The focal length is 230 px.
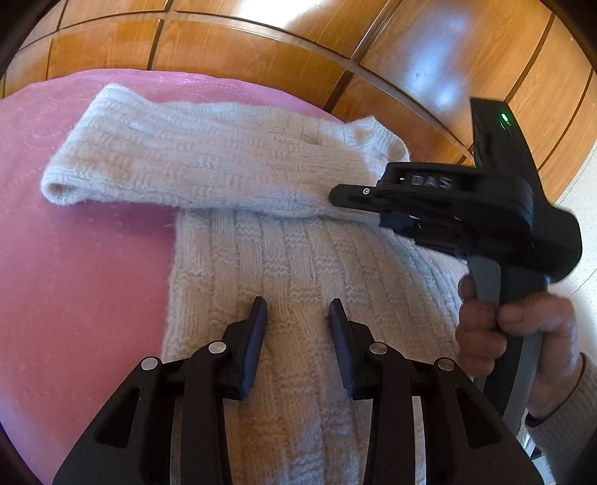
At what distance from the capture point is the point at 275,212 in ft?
0.527

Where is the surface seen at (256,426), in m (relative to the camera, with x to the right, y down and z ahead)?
(-0.019, 0.080, 0.080)

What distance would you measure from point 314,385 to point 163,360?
0.239ft

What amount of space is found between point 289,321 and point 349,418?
64mm

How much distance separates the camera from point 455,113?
0.396m

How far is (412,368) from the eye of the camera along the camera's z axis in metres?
0.074

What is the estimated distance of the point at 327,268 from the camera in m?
0.152

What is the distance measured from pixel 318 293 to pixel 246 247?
5.3 centimetres

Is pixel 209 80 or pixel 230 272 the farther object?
pixel 209 80

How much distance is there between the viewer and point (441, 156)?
49.7 centimetres

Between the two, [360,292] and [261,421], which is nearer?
[261,421]

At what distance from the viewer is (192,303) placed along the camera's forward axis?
0.104 metres

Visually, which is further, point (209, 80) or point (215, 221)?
point (209, 80)

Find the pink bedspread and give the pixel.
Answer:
(75, 261)

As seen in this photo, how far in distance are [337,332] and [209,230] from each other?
0.095 m

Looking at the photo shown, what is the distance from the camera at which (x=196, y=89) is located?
259 mm

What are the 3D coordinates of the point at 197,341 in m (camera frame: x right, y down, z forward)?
(-0.047, 0.043, 0.094)

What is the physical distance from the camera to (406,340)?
0.137 m
